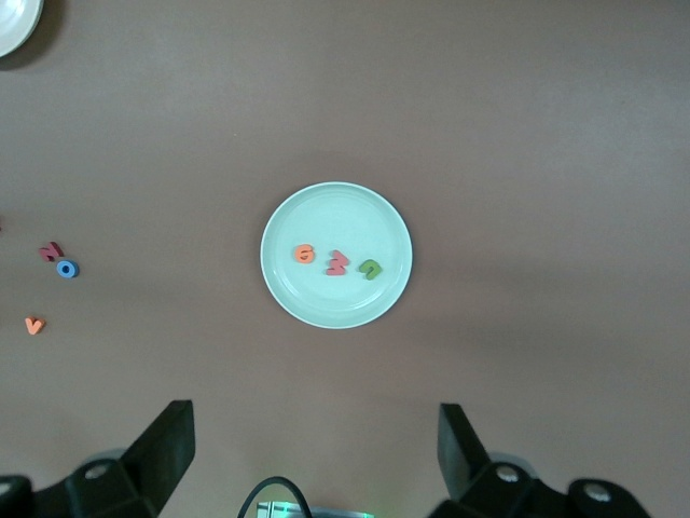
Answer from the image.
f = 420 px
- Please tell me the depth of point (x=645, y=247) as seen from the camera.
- Estimated at 56.1 cm.
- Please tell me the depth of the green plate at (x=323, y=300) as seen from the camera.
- Estimated at 58.5 cm.
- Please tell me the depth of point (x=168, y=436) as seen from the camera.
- Estimated at 12.8 cm.
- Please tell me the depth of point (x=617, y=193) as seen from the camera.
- Estimated at 54.3 cm.
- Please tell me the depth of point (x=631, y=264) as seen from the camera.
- Estimated at 56.7 cm.
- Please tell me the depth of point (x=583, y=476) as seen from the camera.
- Estimated at 65.3 cm.
